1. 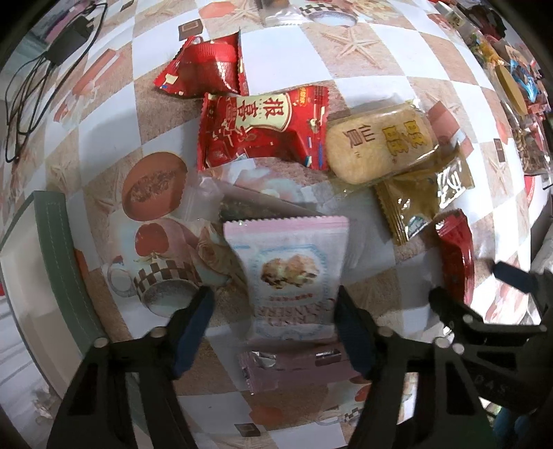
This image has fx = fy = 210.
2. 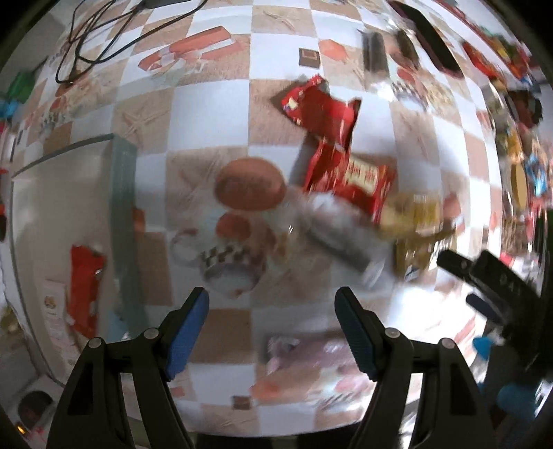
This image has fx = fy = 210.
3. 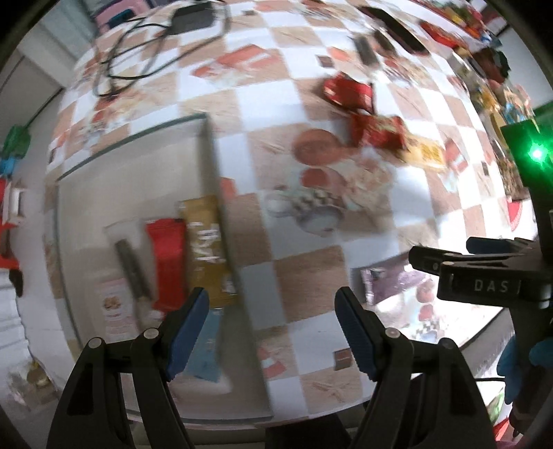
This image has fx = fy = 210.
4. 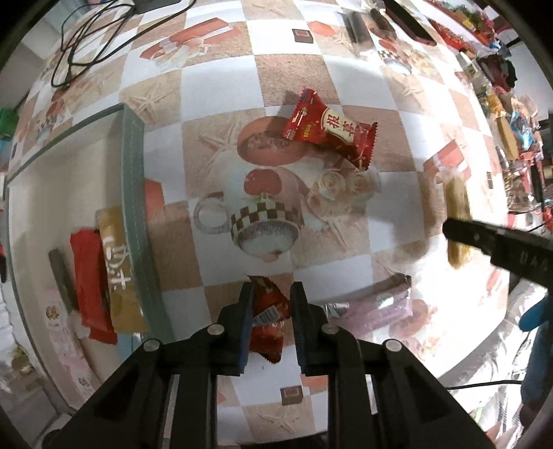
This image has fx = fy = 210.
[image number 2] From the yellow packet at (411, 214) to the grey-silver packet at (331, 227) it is 0.07 m.
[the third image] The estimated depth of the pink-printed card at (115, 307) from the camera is 0.16 m.
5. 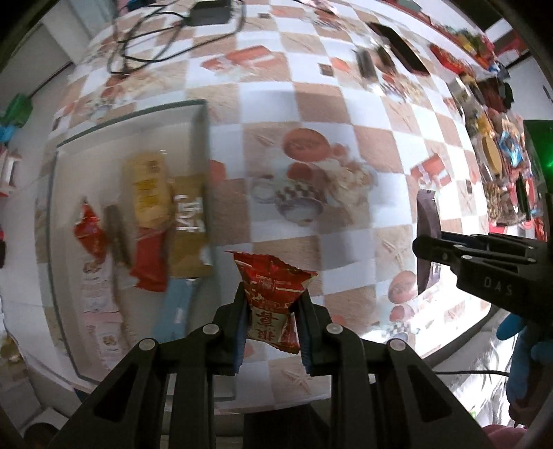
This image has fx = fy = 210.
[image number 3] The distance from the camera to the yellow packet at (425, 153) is 0.18 m.
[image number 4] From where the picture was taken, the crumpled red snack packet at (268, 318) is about 0.12 m away.
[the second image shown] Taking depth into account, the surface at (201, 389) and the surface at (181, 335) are 0.15 m apart.
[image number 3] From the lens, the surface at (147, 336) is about 0.07 m away.
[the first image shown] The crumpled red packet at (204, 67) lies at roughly 0.08 m from the camera.
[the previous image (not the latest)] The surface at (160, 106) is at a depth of 0.12 m.
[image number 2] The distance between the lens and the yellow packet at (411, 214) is 0.15 m.
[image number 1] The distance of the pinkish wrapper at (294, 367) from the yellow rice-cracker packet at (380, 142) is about 0.14 m.
